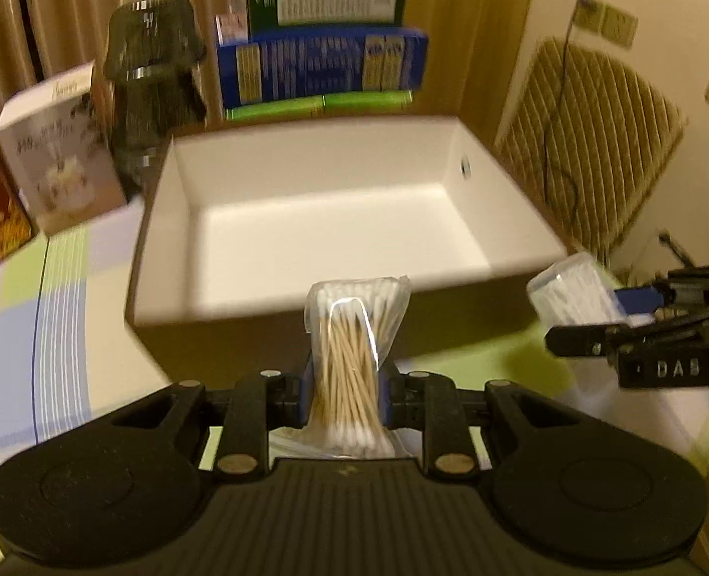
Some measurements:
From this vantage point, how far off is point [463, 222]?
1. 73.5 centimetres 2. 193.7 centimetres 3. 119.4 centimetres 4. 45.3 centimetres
4
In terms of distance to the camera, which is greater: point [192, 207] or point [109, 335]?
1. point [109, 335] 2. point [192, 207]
2
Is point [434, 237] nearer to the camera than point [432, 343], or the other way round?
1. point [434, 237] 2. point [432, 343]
2
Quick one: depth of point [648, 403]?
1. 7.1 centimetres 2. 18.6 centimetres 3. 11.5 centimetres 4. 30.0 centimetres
4
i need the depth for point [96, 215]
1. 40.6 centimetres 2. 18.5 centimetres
1
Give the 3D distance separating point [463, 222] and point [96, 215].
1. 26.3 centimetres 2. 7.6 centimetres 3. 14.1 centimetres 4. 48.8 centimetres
4
